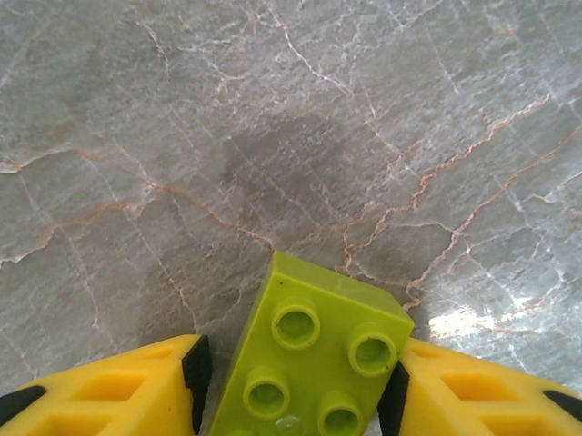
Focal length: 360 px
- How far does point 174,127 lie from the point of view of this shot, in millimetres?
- It's 85 millimetres away.
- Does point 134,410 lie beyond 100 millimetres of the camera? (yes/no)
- No.
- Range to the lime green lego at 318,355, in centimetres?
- It's roughly 7.5 centimetres from the lens.
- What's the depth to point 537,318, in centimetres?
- It's 9.4 centimetres away.
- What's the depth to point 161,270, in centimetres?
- Maybe 9.0 centimetres.
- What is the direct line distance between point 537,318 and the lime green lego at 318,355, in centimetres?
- About 6.3 centimetres apart.
